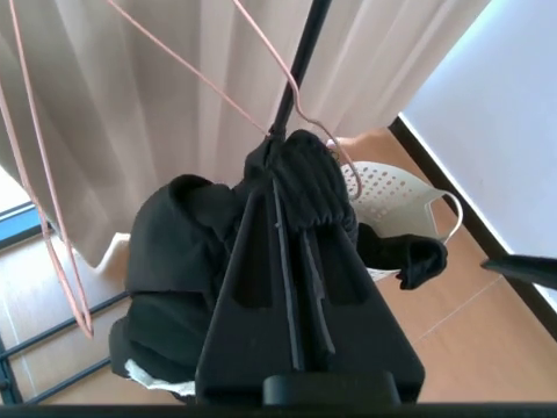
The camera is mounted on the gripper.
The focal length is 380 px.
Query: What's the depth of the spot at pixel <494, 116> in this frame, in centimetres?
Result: Estimated at 137.5 centimetres.
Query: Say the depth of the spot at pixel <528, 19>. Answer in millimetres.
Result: Roughly 1162 millimetres from the viewpoint.
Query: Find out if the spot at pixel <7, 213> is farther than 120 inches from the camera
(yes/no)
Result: no
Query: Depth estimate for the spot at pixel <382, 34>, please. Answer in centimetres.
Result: It's about 104.2 centimetres away.
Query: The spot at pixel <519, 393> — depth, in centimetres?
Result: About 139.2 centimetres from the camera.
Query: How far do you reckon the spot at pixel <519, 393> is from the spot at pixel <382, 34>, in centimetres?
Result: I get 130.9 centimetres.
